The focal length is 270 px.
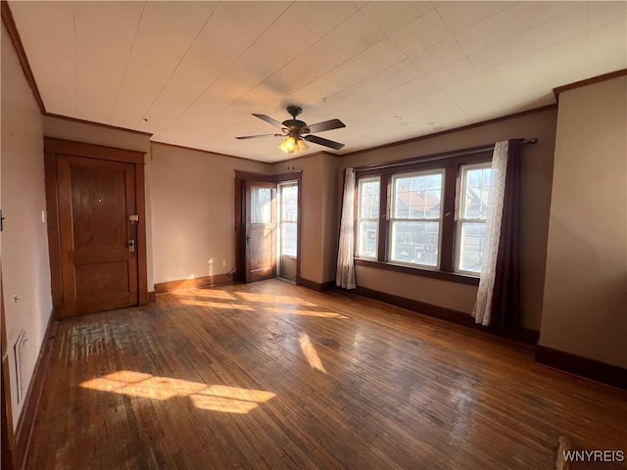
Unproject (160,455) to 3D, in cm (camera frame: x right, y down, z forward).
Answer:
(-90, 130, 158)

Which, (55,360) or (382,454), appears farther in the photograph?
(55,360)

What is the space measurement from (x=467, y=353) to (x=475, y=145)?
252 centimetres

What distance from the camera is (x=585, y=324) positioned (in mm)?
2424

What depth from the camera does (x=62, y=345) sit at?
2.84 m

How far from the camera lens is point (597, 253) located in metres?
2.34

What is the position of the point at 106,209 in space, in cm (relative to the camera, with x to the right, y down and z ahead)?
(-288, -36, 373)

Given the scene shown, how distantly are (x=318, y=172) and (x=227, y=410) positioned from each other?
13.0 ft

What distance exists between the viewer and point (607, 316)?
2320 millimetres

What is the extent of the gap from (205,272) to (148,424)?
353cm

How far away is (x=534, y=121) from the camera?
297 cm

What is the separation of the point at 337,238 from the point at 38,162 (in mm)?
4248

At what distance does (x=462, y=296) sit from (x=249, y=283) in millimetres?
3853

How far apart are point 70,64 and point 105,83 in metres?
0.32

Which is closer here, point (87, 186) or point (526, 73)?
point (526, 73)

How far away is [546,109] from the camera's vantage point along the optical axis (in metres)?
2.86

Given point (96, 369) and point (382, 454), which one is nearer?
point (382, 454)

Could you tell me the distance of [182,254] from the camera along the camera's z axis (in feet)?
16.0

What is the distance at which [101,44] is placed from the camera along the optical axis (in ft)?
6.31

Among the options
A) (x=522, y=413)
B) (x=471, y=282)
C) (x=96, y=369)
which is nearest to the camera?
(x=522, y=413)

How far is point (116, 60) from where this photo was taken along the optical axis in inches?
83.2

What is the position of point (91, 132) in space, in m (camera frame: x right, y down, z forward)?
(-2.96, -1.37, 3.58)

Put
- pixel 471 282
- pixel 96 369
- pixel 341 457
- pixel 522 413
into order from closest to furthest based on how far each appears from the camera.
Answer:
pixel 341 457 < pixel 522 413 < pixel 96 369 < pixel 471 282
